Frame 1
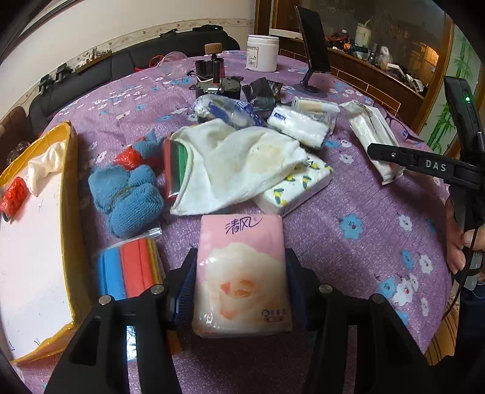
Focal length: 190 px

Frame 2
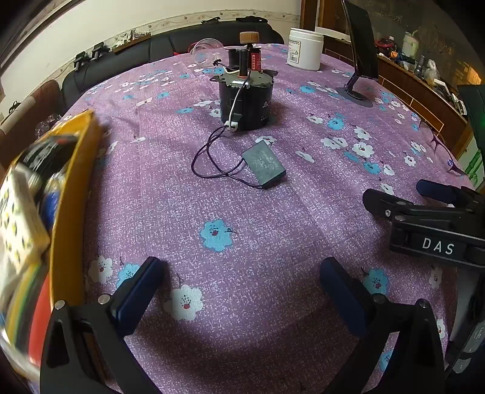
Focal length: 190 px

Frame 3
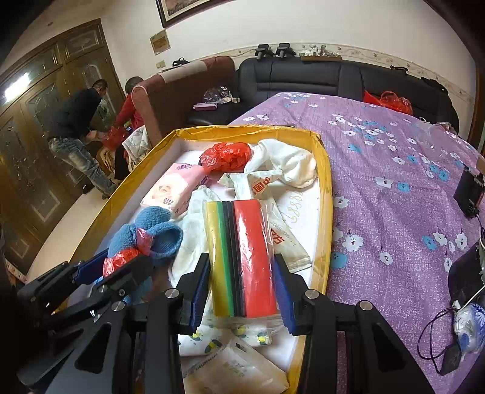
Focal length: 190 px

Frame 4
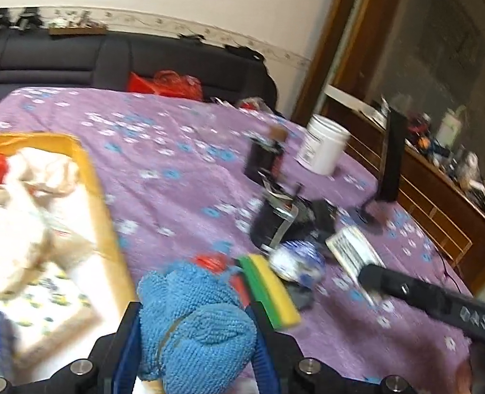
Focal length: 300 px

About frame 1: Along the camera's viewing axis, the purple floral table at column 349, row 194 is 165 mm out.
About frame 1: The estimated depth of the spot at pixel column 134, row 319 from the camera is 62 mm.
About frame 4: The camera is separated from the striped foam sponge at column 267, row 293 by 255 mm.
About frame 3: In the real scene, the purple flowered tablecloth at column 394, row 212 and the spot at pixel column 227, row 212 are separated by 190 mm, point to point.
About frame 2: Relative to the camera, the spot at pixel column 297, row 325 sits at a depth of 90 mm.
